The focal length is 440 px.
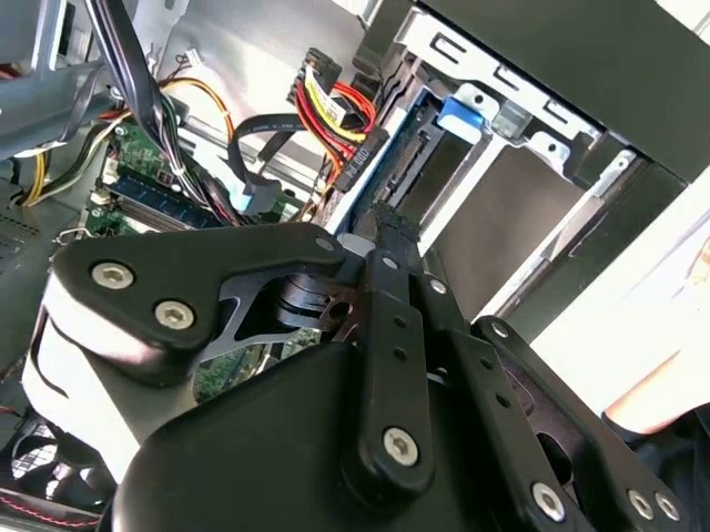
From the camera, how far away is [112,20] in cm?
17.4

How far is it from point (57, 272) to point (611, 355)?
481 mm

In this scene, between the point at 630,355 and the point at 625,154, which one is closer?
the point at 625,154

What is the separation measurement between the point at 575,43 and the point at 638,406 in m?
0.470

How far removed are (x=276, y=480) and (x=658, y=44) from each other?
16.6cm

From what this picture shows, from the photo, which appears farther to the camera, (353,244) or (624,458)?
(353,244)

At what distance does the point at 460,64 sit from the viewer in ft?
0.480

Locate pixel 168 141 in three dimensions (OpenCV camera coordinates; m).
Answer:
(-0.102, -0.068, 0.243)

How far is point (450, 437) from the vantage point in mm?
78

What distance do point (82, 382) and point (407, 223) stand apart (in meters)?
0.111

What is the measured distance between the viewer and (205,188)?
273mm

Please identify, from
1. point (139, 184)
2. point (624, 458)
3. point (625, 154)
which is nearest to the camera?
point (624, 458)

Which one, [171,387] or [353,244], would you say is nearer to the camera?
[171,387]

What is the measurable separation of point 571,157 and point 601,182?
0.048 feet

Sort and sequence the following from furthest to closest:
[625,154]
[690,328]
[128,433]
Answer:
1. [690,328]
2. [625,154]
3. [128,433]

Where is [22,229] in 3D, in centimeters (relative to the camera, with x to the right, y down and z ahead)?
(-23.3, -2.4, 30.7)

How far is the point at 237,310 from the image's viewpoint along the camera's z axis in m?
0.098

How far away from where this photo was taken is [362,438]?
62 mm

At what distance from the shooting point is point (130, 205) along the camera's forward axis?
32.3 centimetres

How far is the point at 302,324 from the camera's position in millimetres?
113

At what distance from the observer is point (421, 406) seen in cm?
7.3

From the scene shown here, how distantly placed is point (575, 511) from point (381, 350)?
39 mm

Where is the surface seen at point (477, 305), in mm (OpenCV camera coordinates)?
(71, 24, 251)
